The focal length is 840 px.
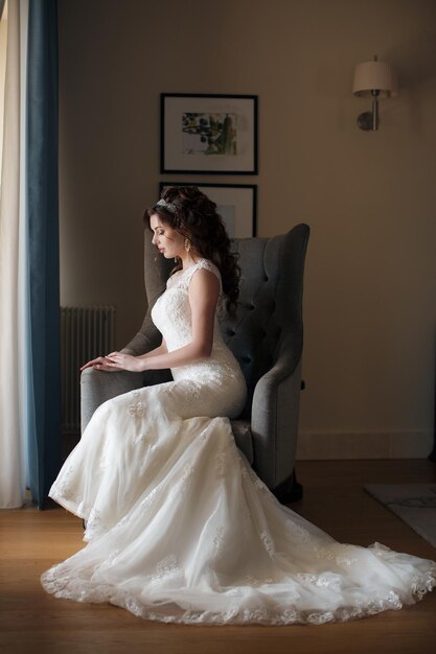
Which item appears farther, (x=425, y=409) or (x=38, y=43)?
(x=425, y=409)

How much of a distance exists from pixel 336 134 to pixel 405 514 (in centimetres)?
214

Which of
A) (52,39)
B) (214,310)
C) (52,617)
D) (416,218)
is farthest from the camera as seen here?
(416,218)

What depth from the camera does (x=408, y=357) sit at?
4.71 m

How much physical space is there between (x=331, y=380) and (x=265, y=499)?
1932 millimetres

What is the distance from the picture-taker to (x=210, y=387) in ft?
10.0

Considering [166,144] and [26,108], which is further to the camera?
[166,144]

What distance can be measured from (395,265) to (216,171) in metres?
1.12

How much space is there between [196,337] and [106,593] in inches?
39.5

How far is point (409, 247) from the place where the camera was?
467 centimetres

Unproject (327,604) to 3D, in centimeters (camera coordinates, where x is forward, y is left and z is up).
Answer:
(237, -31, -78)

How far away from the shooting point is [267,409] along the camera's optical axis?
2910 mm

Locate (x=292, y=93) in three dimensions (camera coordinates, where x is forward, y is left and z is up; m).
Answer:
(4.54, -0.40, 1.27)

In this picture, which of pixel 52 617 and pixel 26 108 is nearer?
pixel 52 617

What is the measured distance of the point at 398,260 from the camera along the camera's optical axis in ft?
15.3

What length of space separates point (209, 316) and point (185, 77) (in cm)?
191

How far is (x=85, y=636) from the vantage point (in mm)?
2211

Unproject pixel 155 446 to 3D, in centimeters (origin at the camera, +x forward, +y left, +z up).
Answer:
(273, 20, -39)

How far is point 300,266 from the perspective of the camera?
3480mm

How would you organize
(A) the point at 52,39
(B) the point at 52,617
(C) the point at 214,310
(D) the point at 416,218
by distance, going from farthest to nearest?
(D) the point at 416,218 > (A) the point at 52,39 > (C) the point at 214,310 > (B) the point at 52,617

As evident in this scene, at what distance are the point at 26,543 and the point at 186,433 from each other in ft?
2.57

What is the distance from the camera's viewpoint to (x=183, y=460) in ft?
8.89

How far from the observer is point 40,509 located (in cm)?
357
